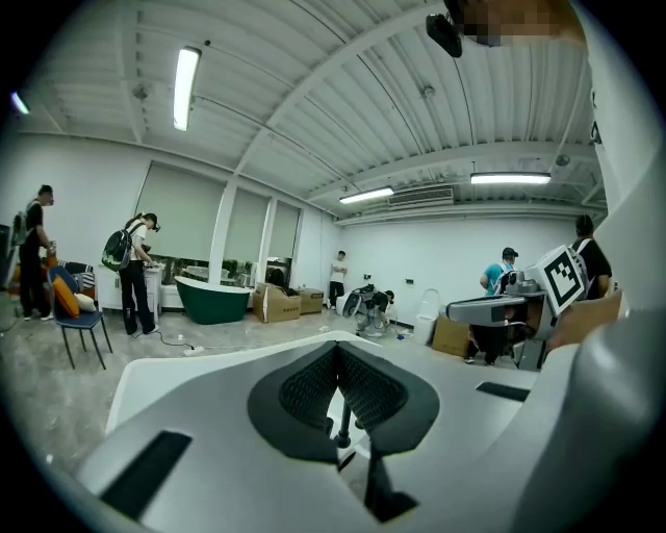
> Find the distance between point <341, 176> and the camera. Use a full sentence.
Along the camera's viewing axis, point <341, 176> is 236.0 cm out.
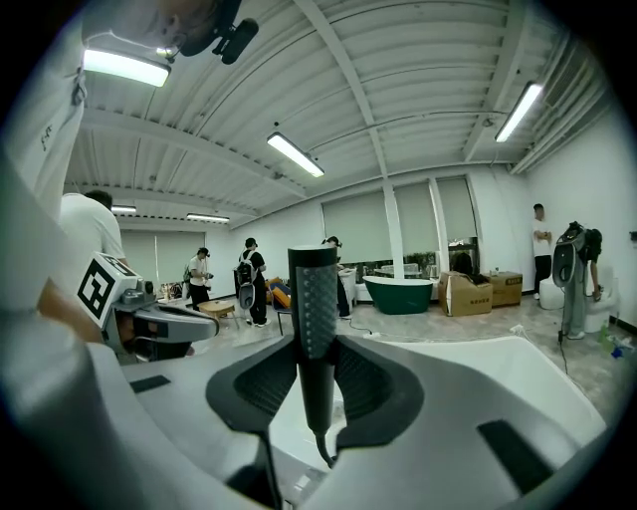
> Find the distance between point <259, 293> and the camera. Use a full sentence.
Along the camera's viewing axis, point <259, 293> is 237.3 cm out.
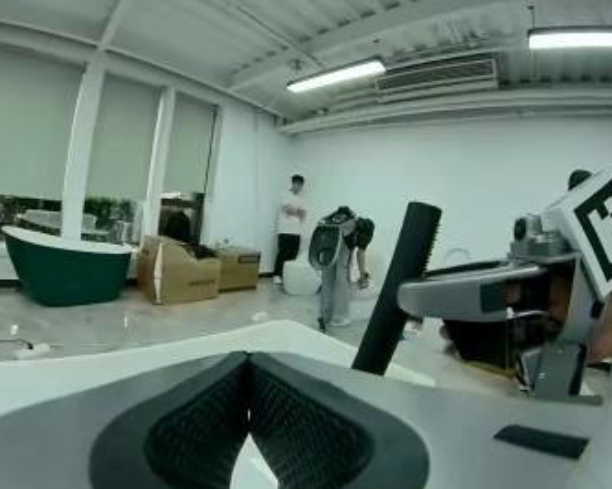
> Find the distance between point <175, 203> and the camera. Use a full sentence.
Along the camera's viewing axis, point <175, 203> is 322.0 cm out.
